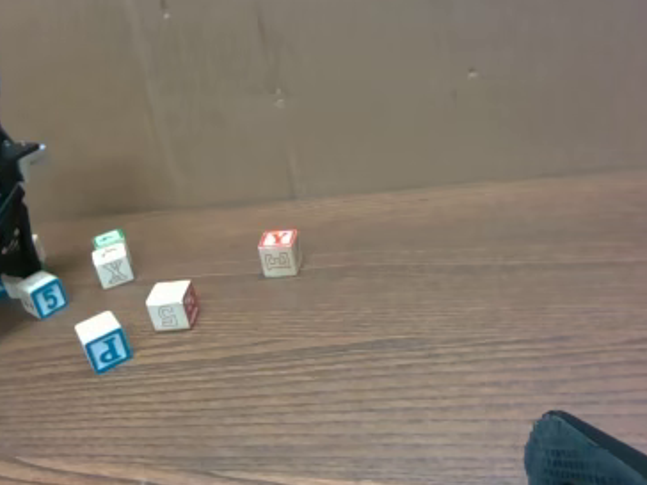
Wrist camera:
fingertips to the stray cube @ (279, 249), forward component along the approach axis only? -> 37 cm
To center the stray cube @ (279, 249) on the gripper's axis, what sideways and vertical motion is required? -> 2 cm to the right, then 15 cm down
